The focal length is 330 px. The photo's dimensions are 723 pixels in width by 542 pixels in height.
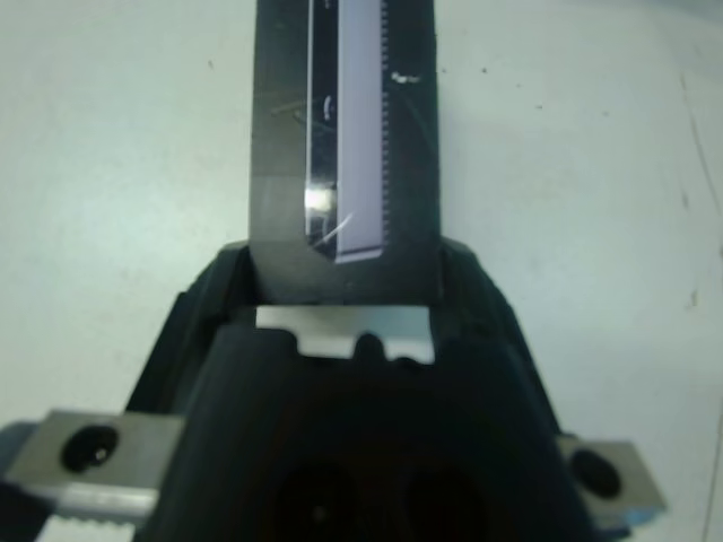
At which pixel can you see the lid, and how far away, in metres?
(339, 136), 0.100 metres

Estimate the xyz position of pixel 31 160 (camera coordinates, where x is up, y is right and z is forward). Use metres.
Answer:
(0.045, -0.124, 0.130)

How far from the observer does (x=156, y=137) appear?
0.450 ft

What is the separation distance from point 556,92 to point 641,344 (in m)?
0.125

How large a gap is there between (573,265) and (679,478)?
0.348 ft

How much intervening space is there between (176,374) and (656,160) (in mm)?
227

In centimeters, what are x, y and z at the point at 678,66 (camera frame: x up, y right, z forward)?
(11.4, 18.6, 17.5)

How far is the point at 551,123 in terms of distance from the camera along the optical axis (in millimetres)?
159

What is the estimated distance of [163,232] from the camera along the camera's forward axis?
13.2 cm

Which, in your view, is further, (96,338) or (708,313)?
(708,313)

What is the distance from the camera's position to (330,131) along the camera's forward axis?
0.100 meters

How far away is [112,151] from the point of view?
5.28 inches

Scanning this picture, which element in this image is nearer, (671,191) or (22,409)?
(22,409)

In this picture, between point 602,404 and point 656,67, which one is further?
point 656,67

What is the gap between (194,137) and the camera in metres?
0.139

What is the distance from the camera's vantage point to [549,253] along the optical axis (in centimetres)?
14.9

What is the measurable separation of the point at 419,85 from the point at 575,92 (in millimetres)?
117

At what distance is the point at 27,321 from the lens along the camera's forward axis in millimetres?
122
